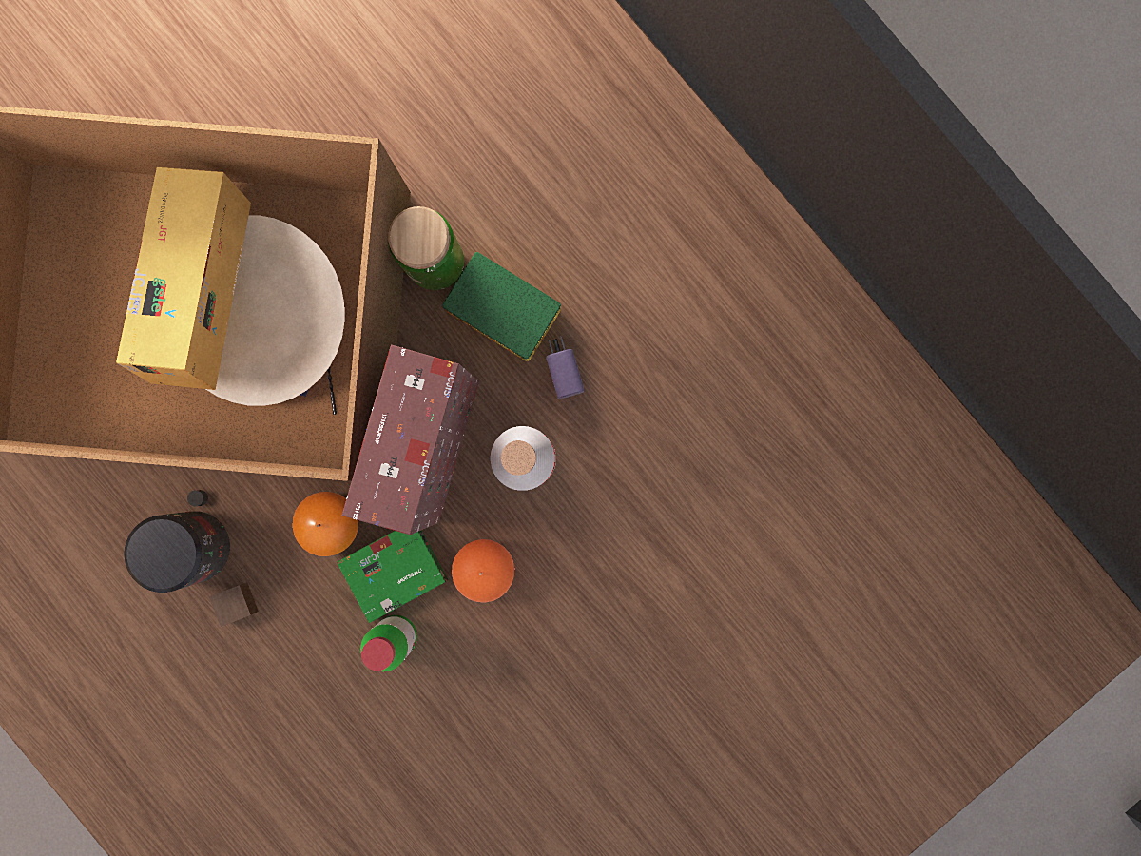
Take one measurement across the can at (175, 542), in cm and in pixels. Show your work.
Real size: about 7.1 cm
Opposite edges: (168, 514), (186, 586)
Size in the image = sqrt((186 - 168)^2 + (586 - 514)^2) = 74 px
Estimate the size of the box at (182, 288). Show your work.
Real size: about 20.5 cm
Opposite edges: (164, 384), (205, 170)
Size in the image = sqrt((205 - 164)^2 + (384 - 170)^2) = 218 px
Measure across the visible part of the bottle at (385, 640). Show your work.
Real size: about 4.2 cm
Opposite edges: (373, 628), (404, 659)
Size in the image = sqrt((404 - 373)^2 + (659 - 628)^2) = 44 px
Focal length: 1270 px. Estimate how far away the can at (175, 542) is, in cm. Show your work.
Distance from the camera = focal length * real size / size in the image = 1270 * 7.1 / 74 = 121.9 cm
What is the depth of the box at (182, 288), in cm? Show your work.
Distance from the camera = focal length * real size / size in the image = 1270 * 20.5 / 218 = 119.4 cm
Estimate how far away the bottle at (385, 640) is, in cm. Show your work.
Distance from the camera = focal length * real size / size in the image = 1270 * 4.2 / 44 = 121.2 cm
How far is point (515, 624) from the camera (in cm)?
131.5
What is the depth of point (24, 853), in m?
1.918
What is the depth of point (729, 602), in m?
1.315
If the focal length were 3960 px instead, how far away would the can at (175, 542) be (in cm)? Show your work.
Distance from the camera = focal length * real size / size in the image = 3960 * 7.1 / 74 = 379.9 cm
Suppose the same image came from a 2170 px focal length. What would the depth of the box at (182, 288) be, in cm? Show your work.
Distance from the camera = focal length * real size / size in the image = 2170 * 20.5 / 218 = 204.1 cm
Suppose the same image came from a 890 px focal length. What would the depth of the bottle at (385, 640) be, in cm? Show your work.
Distance from the camera = focal length * real size / size in the image = 890 * 4.2 / 44 = 85.0 cm
